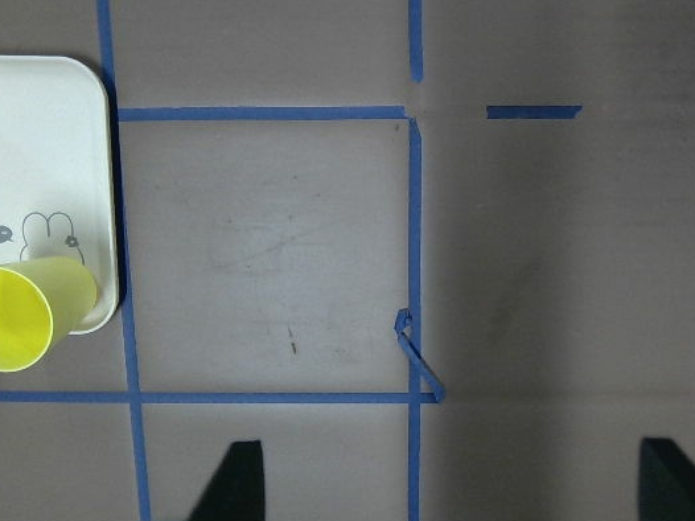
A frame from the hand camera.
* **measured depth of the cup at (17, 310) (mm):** 475
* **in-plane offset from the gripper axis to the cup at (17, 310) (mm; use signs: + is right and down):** [-316, 41]
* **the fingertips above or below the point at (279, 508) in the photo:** above
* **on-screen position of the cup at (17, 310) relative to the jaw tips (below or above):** above
